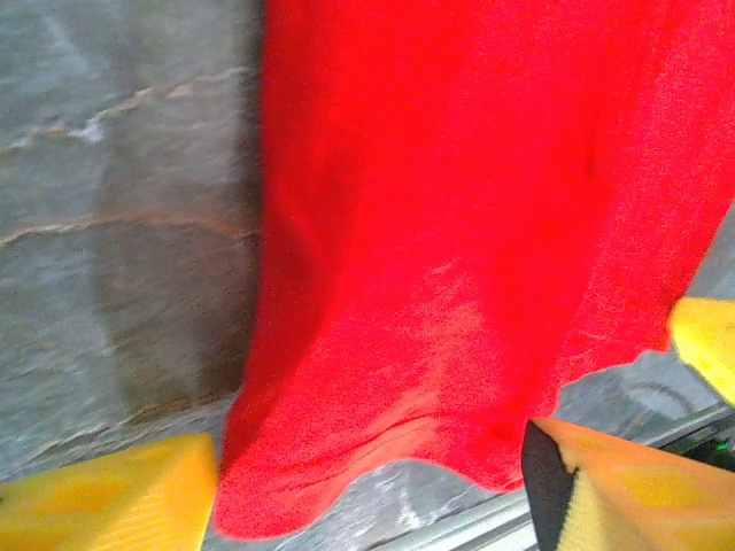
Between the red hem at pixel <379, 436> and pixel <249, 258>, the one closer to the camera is pixel <249, 258>.
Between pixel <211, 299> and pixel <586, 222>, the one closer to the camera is pixel <211, 299>.
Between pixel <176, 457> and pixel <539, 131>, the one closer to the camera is pixel <176, 457>.
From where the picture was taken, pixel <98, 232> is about 76 millimeters away.
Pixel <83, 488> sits 66 millimeters from the camera.
